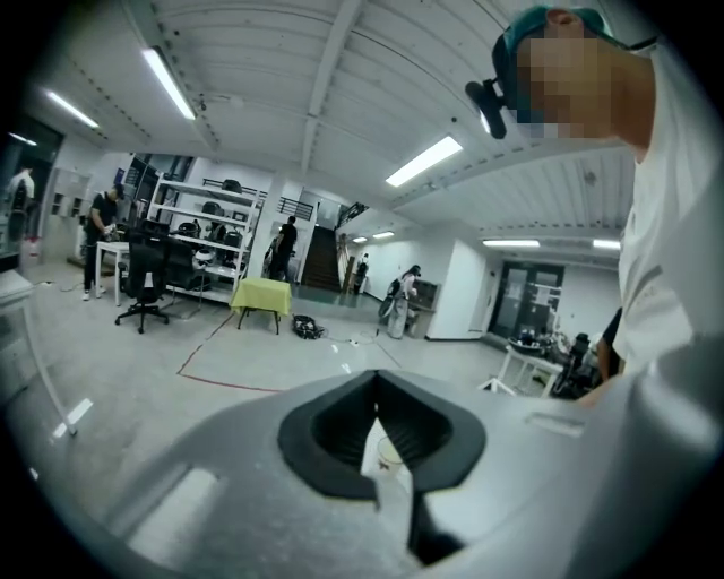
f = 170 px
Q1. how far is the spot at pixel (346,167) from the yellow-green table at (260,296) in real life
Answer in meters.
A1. 2.95 metres

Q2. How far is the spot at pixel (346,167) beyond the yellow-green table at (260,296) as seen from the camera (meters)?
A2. 0.86 metres

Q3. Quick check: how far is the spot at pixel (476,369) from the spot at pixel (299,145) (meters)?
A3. 5.49 metres

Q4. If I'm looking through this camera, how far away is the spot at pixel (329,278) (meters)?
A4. 6.27 metres

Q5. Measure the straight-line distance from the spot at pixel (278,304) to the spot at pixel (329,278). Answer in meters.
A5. 3.99 metres

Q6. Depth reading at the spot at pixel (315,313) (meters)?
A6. 3.82 metres

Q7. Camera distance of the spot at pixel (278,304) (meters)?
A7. 2.33 metres

